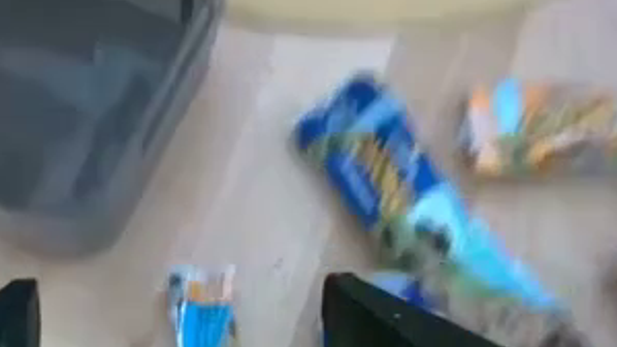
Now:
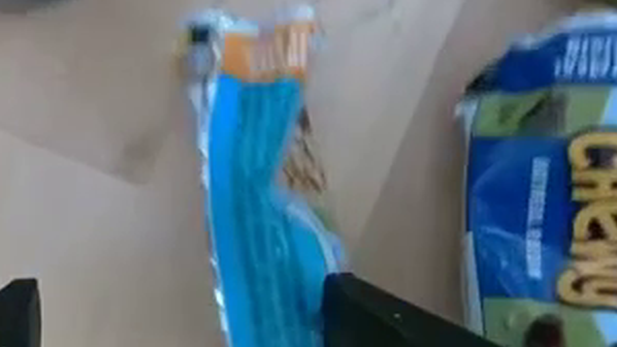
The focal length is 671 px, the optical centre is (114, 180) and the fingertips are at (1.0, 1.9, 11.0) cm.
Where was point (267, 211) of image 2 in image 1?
out of view
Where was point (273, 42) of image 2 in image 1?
[215, 283]
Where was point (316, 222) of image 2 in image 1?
out of view
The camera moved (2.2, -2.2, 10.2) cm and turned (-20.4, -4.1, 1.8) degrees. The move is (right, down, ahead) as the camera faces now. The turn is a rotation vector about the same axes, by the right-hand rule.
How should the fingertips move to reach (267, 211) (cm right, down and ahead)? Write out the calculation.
Same point in image 1: out of view, so can't triangulate
Estimated depth ≈ 11.4 cm
Right of the camera = (x - centre x) · depth / focal length = (267 - 114) · 11.4 / 671 = 2.6 cm
Down from the camera = (y - centre y) · depth / focal length = (211 - 180) · 11.4 / 671 = 0.5 cm
Offset = (right, down, depth) - fingertips = (2.6, 0.5, 11.4) - (1.0, 1.9, 11.0) = (1.6, -1.4, 0.4) cm
Between the fingers? maybe
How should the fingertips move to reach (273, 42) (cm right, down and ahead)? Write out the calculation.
Same point in image 1: (215, 283)
Lens distortion: small
With the camera's turn undone = (215, 283) rotated by (20.4, 4.1, -1.8) degrees = (266, 37)
Shift in x = 266 - 273 = -7 px, too small to triangulate
Estimated depth ≈ 11.9 cm
Right of the camera = (x - centre x) · depth / focal length = (273 - 114) · 11.9 / 671 = 2.8 cm
Down from the camera = (y - centre y) · depth / focal length = (42 - 180) · 11.9 / 671 = -2.4 cm
Offset = (right, down, depth) - fingertips = (2.8, -2.4, 11.9) - (1.0, 1.9, 11.0) = (1.8, -4.3, 0.9) cm
Between the fingers? no
